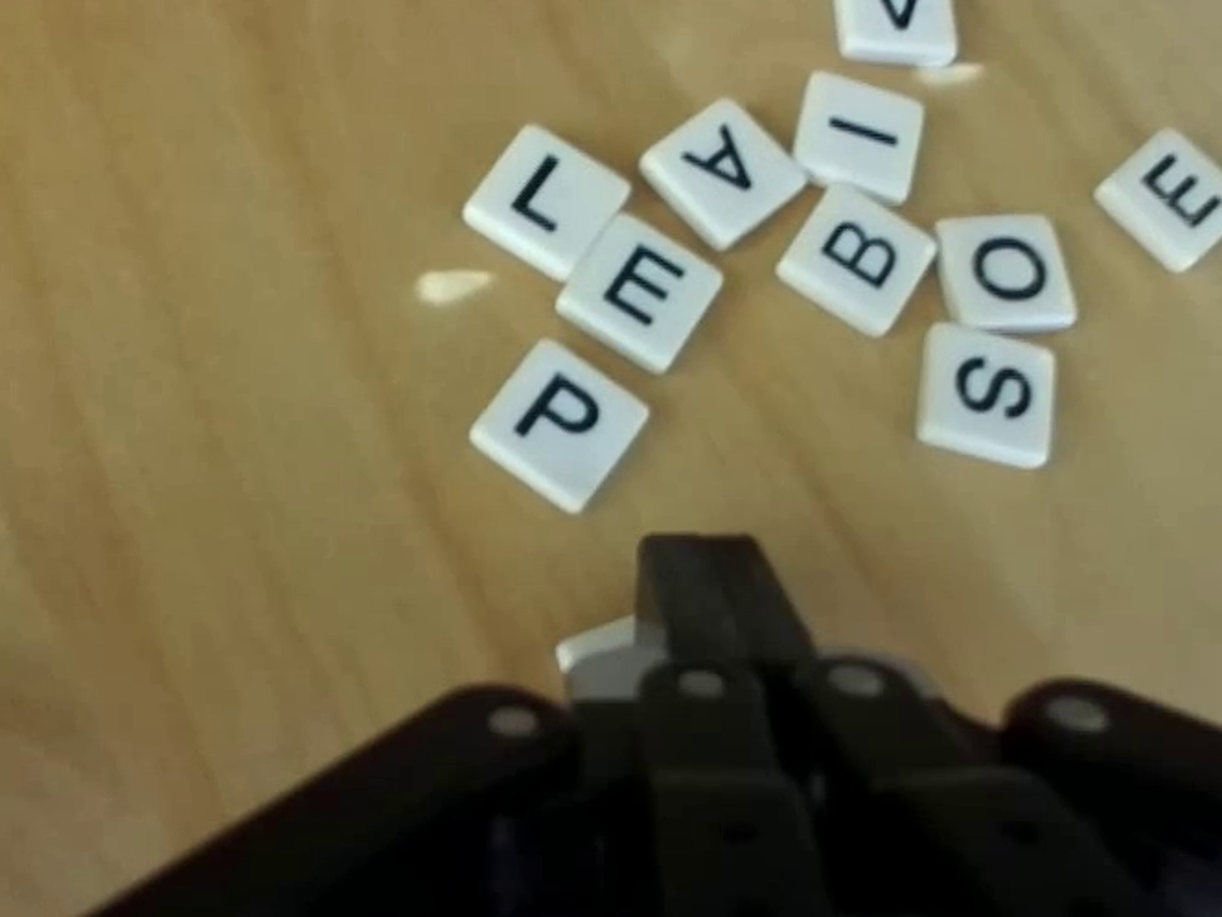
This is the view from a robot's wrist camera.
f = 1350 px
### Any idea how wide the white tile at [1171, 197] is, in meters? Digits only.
0.018

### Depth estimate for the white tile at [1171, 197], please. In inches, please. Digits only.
8.4

